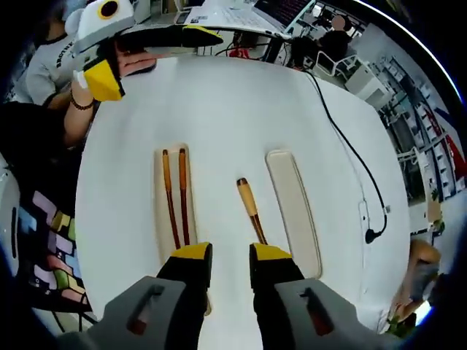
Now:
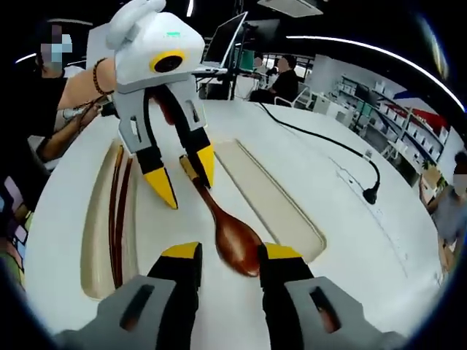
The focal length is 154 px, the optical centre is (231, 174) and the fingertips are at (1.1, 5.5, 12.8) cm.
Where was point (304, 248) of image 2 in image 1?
[306, 272]
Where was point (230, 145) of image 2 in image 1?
[284, 159]
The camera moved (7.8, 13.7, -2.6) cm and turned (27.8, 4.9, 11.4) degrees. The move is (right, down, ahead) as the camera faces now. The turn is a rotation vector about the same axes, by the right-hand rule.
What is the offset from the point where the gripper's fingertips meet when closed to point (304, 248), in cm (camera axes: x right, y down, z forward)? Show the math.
In image 1: (306, 272)
Lens distortion: too large to triangulate
Estimated depth ≈ 13.6 cm
Right of the camera ≈ 7.7 cm
Down from the camera ≈ 7.8 cm
From the fingertips = (right, down, depth) − fingertips = (7.7, 7.8, 13.6) − (1.1, 5.5, 12.8) = (6.6, 2.3, 0.8) cm
Between the fingers? no
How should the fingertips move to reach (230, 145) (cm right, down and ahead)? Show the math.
In image 1: (284, 159)
Lens distortion: small
Without the rotation = (284, 159) rotated by (-27.8, -4.9, -11.4) degrees = (276, 226)
Parallax in y = 226 − 145 = 81 px
Pixels from centre = 226 − 174 = 52 px
Depth = (focal length × move down − pixels from centre × move ahead) ÷ parallax = (154 × 13.7 − 52 × (-2.6)) ÷ 81 = (2109.8 − (-135.2)) ÷ 81 = 2245 ÷ 81 = 27.7 cm
Right of the camera = (x − centre x) × depth ÷ focal length = (230 − 231) × 27.7 ÷ 154 = -0.2 cm
Down from the camera = (y − centre y) × depth ÷ focal length = (145 − 174) × 27.7 ÷ 154 = -5.2 cm
From the fingertips = (right, down, depth) − fingertips = (-0.2, -5.2, 27.7) − (1.1, 5.5, 12.8) = (-1.3, -10.7, 14.9) cm
Between the fingers? no
